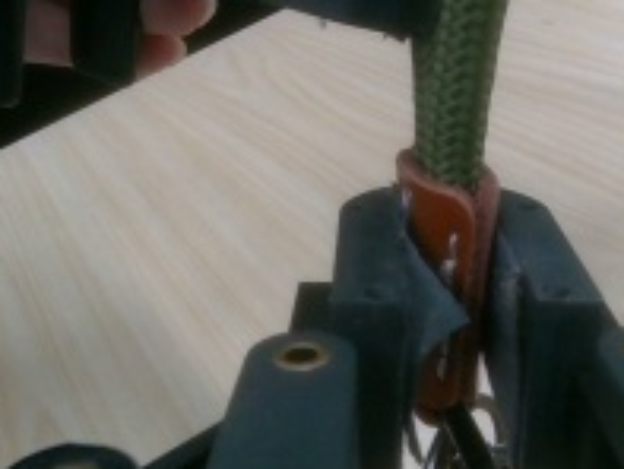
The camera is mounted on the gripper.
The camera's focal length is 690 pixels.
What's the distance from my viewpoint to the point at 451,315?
85 millimeters

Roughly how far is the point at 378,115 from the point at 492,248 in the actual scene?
284 millimeters

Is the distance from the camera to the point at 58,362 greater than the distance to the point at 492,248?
Yes

